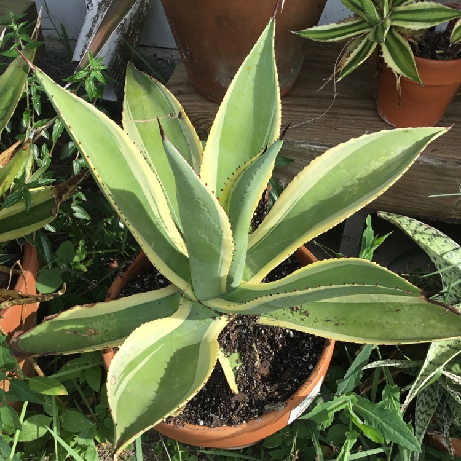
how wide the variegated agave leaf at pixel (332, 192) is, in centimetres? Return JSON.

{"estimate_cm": 7.9}

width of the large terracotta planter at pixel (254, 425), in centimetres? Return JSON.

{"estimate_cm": 29.0}

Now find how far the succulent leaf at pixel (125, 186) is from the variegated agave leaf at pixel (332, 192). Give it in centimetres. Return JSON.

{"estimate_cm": 25.5}

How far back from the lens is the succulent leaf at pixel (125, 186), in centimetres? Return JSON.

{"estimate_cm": 90.0}

